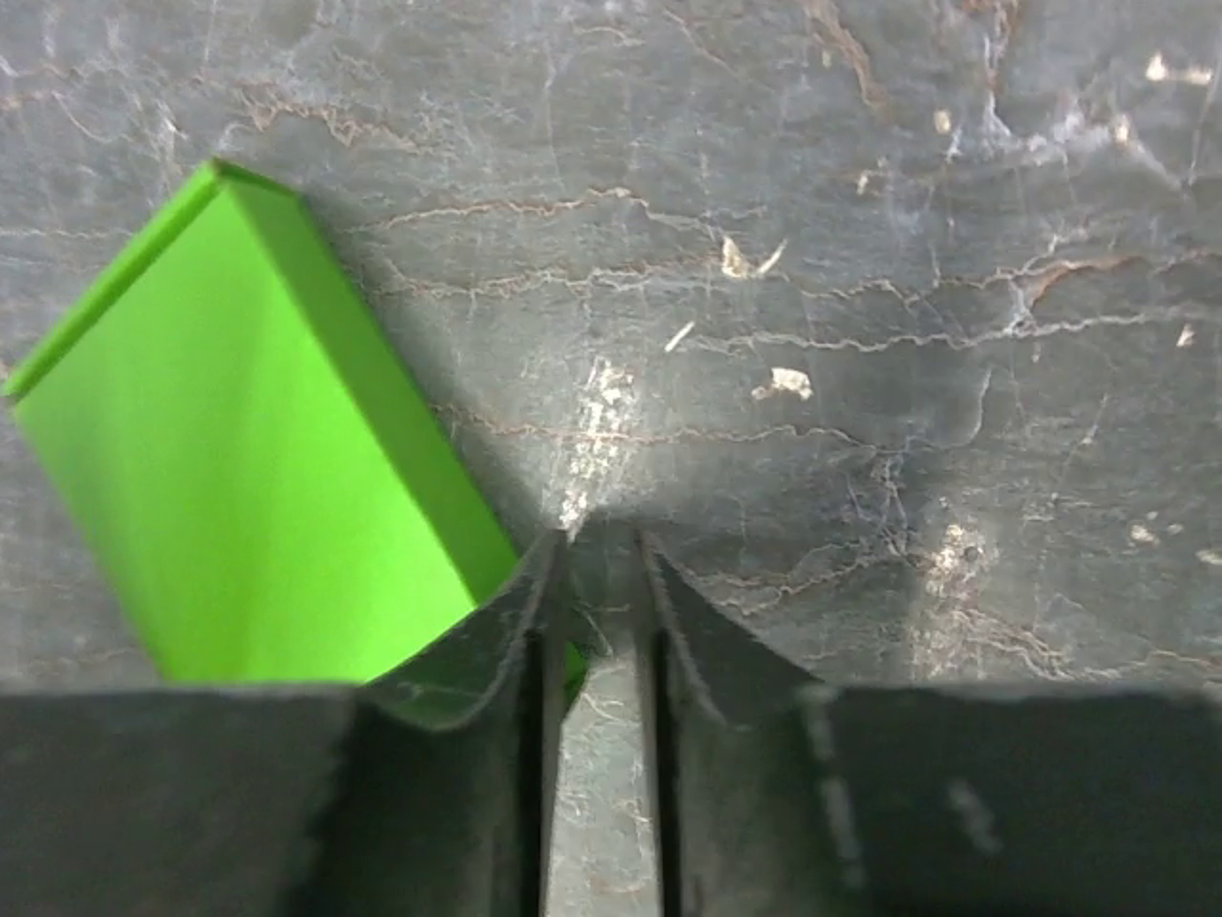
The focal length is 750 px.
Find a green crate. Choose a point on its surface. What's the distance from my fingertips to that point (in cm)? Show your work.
Where the fingertips would meet: at (596, 551), depth ≈ 14.9 cm
Green crate: at (281, 516), depth ≈ 15.1 cm
Forward = object depth − fingertip depth = 15.1 − 14.9 = 0.2 cm
Right of the fingertips ≈ -6.4 cm
Down from the fingertips ≈ -0.7 cm
Distance = √(forward² + right² + down²) = √(0.2² + (-6.4)² + (-0.7)²) = 6.4 cm
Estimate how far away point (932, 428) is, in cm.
13.4
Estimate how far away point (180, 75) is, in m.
0.178
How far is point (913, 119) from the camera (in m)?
0.129
